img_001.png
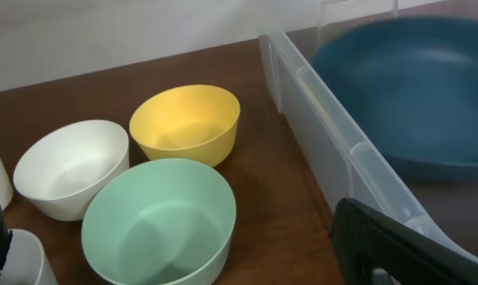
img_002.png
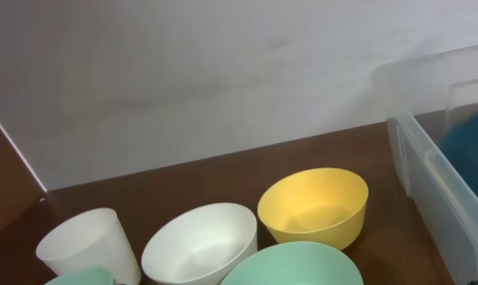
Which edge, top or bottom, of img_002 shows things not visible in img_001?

Top

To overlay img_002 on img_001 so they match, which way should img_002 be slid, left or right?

Left

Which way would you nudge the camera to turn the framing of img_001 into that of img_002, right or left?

Left

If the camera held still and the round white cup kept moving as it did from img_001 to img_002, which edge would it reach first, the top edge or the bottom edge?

The bottom edge

